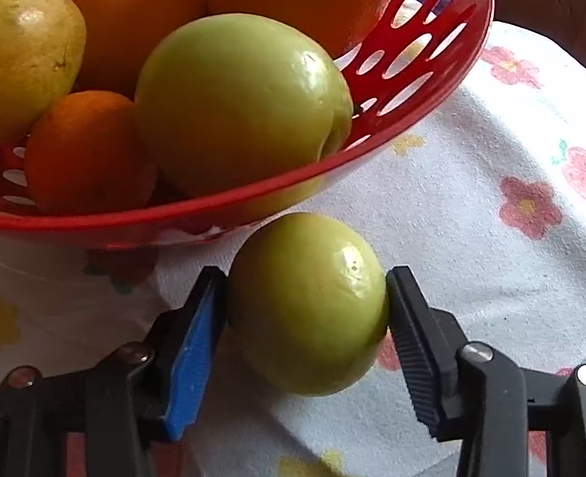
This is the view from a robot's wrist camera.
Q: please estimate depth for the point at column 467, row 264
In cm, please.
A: 15.4 centimetres or so.
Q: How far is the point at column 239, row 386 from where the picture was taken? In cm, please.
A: It's about 12.8 centimetres away.
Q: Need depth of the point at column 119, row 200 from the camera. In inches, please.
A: The camera is 4.1 inches from the point at column 119, row 200.
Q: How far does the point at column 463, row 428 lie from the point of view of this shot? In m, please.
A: It's roughly 0.069 metres from the lens.
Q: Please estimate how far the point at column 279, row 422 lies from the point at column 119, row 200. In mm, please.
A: My estimate is 85 millimetres.
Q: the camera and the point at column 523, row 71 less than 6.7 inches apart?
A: no
